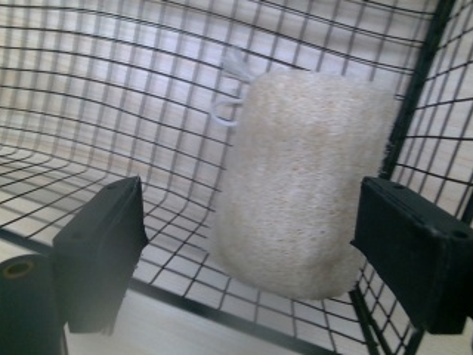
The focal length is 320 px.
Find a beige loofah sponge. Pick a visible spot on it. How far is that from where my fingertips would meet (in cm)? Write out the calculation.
Where the fingertips would meet: pixel (246, 196), depth ≈ 11.2 cm
Beige loofah sponge: pixel (300, 181), depth ≈ 10.9 cm
Ahead = object depth − fingertip depth = 10.9 − 11.2 = -0.3 cm
Right of the fingertips ≈ 1.8 cm
Down from the fingertips ≈ -0.5 cm
Total distance = √(ahead² + right² + down²) = √((-0.3)² + 1.8² + (-0.5)²) = 1.9 cm
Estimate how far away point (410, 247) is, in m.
0.07
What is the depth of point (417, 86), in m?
0.15
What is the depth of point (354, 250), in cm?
11.2
